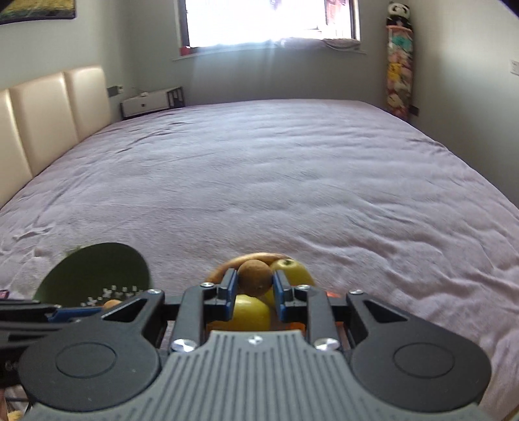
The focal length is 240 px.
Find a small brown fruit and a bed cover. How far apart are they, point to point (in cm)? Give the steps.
Small brown fruit: pixel (255, 274), depth ≈ 14.0 cm
Bed cover: pixel (337, 186), depth ≈ 51.1 cm
Gap in the image plane ≈ 20.8 cm
Depth gap = 51.1 - 14.0 = 37.1 cm
Distance = sqrt(gap in the image plane^2 + depth gap^2) = sqrt(20.8^2 + 37.1^2) = 42.5 cm
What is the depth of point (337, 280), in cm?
31.4
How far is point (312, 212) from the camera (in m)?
0.444
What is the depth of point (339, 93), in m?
1.997
